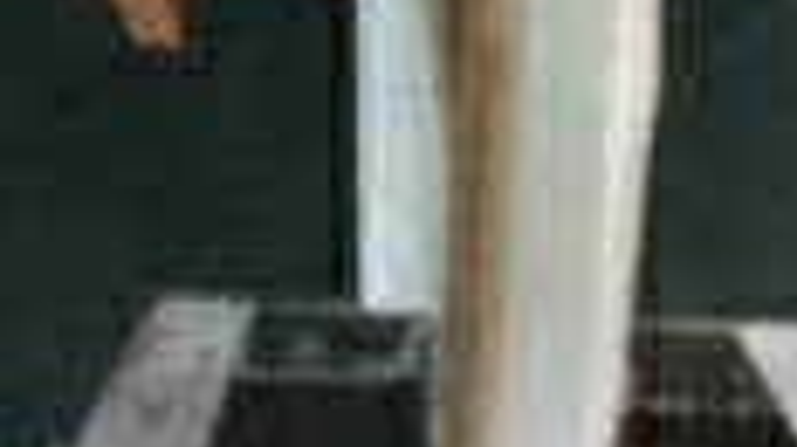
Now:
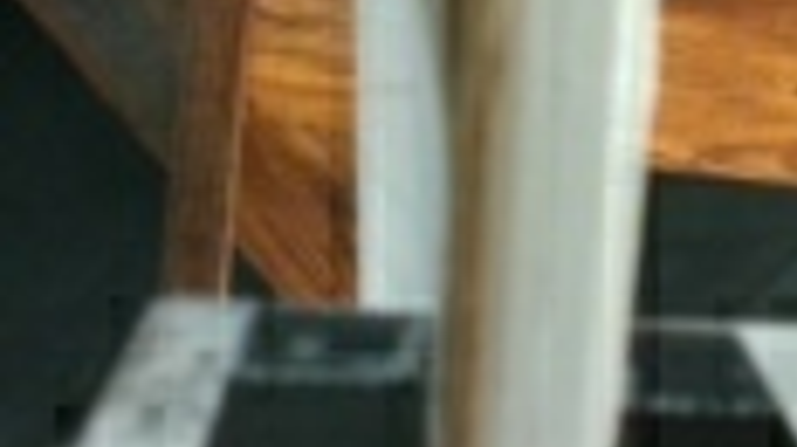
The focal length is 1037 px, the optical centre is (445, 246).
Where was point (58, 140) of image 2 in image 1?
out of view
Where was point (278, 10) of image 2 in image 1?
out of view
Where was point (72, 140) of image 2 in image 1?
out of view
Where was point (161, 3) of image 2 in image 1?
out of view
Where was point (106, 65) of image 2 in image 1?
out of view
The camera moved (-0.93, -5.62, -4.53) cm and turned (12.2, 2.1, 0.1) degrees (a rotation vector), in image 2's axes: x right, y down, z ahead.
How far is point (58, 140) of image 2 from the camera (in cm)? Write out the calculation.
In image 1: out of view, so can't triangulate
Estimated depth ≈ 61.8 cm
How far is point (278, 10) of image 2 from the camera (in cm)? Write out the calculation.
In image 1: out of view, so can't triangulate
Estimated depth ≈ 29.9 cm
